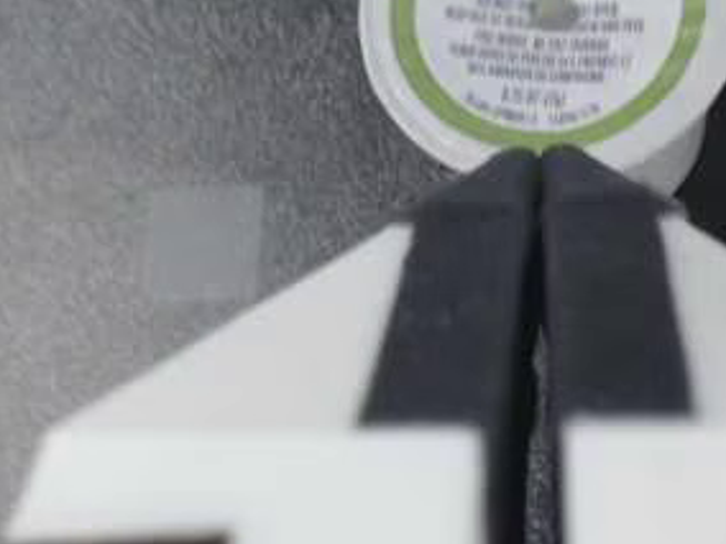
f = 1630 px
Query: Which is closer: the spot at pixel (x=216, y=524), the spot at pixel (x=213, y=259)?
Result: The spot at pixel (x=216, y=524), I think.
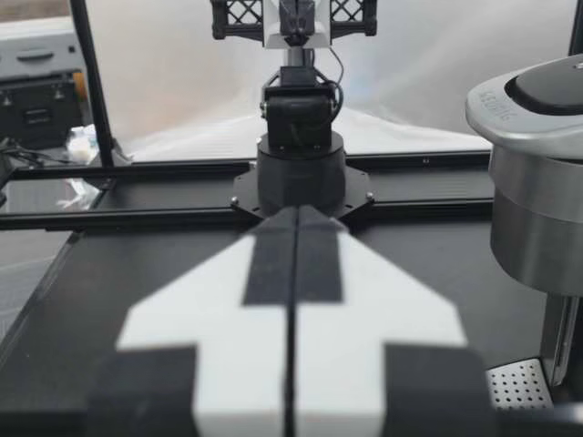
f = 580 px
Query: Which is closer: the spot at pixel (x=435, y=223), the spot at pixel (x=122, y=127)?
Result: The spot at pixel (x=435, y=223), I think.
